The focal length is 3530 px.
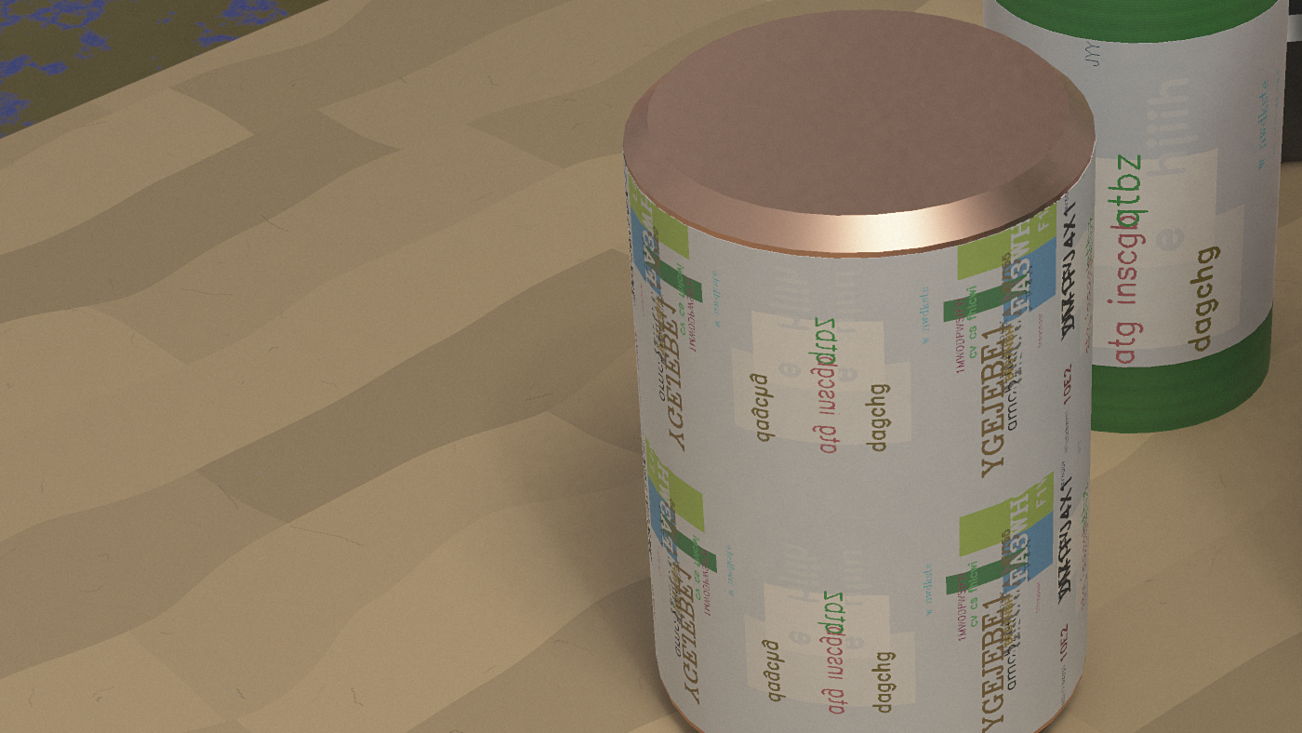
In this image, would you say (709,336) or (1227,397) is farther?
(1227,397)

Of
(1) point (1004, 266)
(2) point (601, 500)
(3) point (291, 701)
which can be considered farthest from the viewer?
(2) point (601, 500)

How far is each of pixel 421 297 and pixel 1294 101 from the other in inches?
7.32

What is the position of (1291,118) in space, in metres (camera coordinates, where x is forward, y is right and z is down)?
(0.738, 0.134, -0.052)

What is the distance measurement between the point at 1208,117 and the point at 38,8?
1.81 m

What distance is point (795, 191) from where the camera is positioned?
0.53 metres

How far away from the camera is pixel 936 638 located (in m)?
0.56

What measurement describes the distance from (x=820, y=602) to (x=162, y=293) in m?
0.22

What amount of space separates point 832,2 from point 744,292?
0.30 metres

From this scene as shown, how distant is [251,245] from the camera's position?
0.74 m

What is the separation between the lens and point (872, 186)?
53.1 cm

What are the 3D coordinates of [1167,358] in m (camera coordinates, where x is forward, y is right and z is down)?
(0.657, 0.096, -0.001)

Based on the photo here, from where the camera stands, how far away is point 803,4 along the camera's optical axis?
2.691 feet

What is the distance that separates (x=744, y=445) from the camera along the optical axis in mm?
549

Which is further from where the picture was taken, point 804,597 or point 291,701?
point 291,701

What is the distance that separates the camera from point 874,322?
0.53 metres

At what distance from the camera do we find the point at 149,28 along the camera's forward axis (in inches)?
91.48

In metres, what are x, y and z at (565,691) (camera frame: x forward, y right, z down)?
(0.610, -0.015, 0.056)

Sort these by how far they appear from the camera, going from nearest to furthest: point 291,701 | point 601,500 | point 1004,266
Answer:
point 1004,266
point 291,701
point 601,500

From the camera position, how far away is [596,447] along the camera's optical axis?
0.67 meters

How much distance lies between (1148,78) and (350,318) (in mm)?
179

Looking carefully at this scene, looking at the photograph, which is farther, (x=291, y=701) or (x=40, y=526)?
(x=40, y=526)

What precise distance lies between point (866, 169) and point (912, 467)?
47mm
